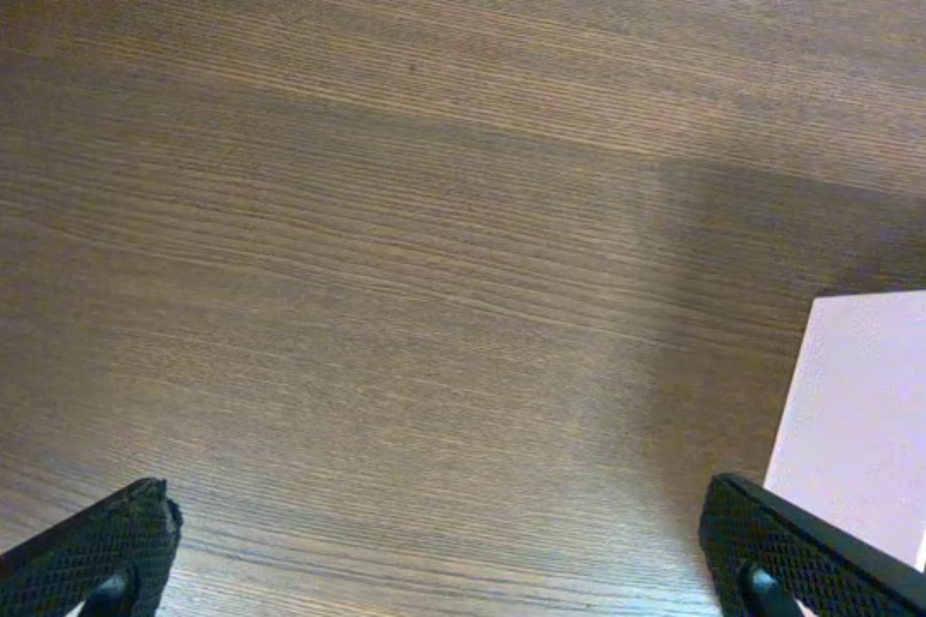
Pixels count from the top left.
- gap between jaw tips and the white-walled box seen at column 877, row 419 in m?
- 0.225 meters
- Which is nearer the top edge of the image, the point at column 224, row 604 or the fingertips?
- the fingertips
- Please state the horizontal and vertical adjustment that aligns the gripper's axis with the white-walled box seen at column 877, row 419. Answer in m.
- right 0.181 meters / down 0.069 meters
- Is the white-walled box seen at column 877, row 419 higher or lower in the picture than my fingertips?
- higher
